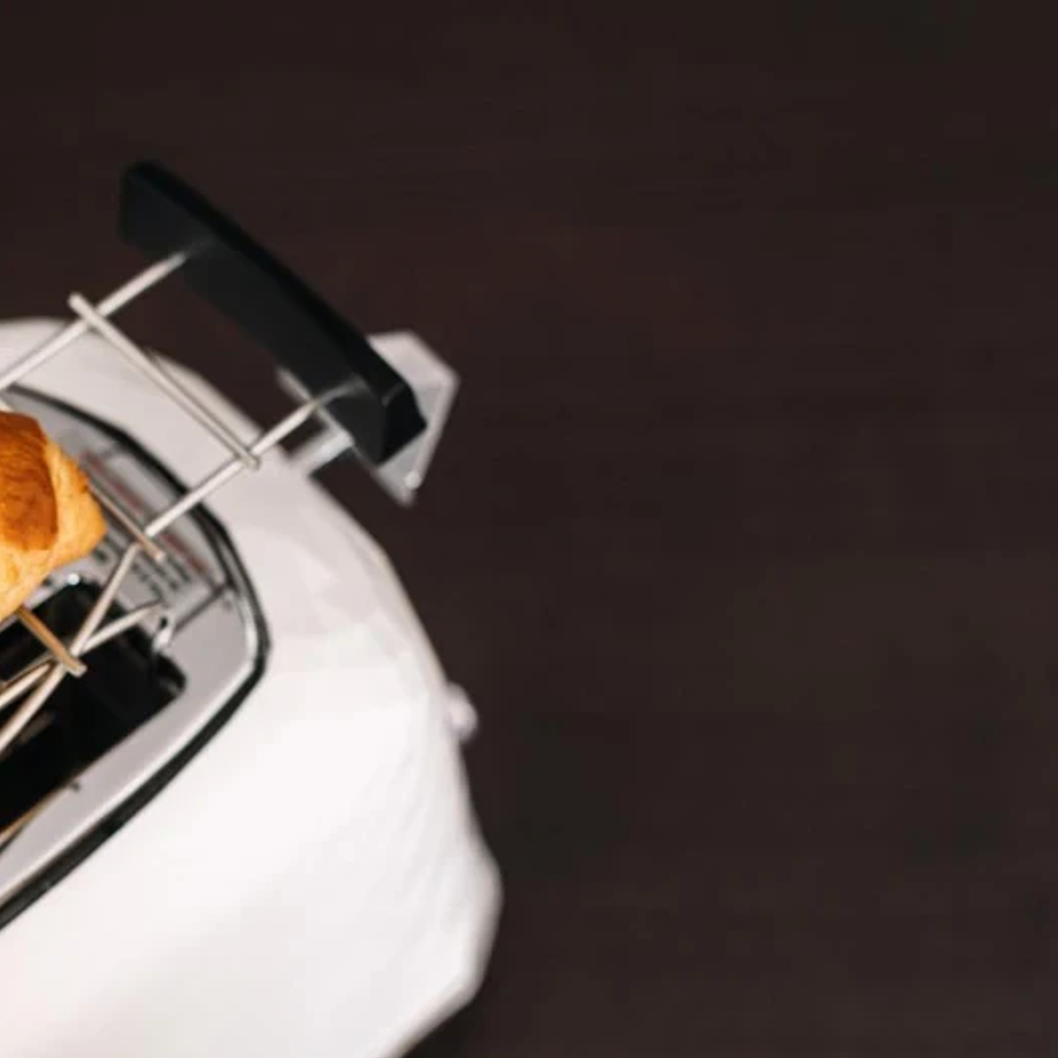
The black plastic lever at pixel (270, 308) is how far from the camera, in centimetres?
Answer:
56.9
